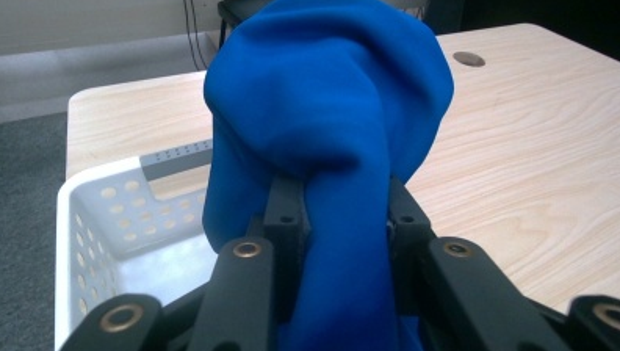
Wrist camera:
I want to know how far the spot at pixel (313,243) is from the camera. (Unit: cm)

7.9

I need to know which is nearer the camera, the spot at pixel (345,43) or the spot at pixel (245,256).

spot at pixel (245,256)

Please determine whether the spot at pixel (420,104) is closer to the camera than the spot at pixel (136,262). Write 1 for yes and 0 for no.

1

